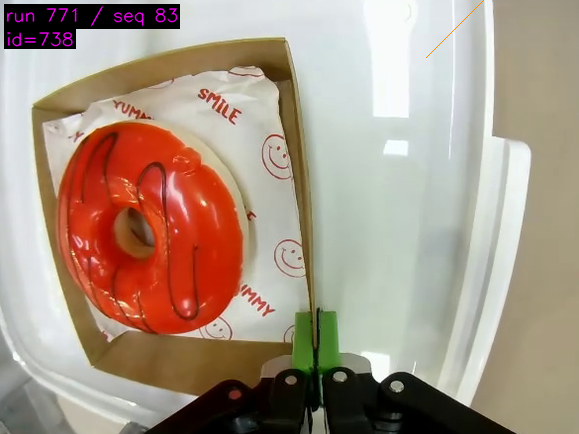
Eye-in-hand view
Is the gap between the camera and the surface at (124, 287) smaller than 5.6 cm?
No
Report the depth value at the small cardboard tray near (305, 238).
About 14.2 cm
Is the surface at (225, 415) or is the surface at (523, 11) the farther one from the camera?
The surface at (523, 11)
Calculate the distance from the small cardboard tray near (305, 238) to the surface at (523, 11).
About 14.1 cm
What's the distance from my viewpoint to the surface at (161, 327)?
About 14.0 cm
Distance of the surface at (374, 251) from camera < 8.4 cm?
No
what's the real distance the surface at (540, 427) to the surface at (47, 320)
About 34.3 cm
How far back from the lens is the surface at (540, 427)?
About 15.6 cm
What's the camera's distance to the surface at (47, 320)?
About 21.1 cm
